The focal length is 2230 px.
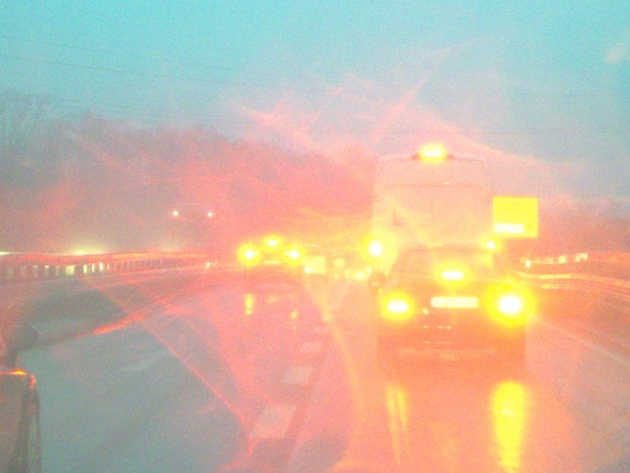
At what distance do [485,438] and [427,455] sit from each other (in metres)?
0.67

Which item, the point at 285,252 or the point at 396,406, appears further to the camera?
the point at 285,252

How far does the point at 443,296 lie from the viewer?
24.1 m

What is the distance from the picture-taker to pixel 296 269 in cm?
6559

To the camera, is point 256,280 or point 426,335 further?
point 256,280

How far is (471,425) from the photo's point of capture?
78.9 ft

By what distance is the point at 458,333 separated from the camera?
24.0 metres

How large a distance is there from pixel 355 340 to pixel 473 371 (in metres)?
1.32

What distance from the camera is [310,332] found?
79.2 ft

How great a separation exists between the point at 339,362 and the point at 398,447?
1.11 meters

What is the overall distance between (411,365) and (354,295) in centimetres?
97

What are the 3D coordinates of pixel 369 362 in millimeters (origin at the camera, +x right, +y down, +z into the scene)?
(589, 1358, 24081)

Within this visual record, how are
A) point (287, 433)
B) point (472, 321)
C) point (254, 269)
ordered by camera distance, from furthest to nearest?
point (254, 269) > point (472, 321) > point (287, 433)

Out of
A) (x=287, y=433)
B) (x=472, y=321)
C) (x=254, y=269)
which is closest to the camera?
(x=287, y=433)

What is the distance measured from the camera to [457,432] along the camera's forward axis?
24038 millimetres

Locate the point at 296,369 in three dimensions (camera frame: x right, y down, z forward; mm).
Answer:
(-208, 1443, 24241)

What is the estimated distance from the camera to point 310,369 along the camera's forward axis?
24.3m

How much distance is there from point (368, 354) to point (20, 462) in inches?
537

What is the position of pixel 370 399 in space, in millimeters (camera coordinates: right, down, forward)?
(597, 1749, 24047)

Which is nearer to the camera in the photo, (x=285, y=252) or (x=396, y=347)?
(x=396, y=347)

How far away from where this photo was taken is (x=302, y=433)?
16356mm

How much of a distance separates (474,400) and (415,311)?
1.21m

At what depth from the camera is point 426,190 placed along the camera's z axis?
34.1 m
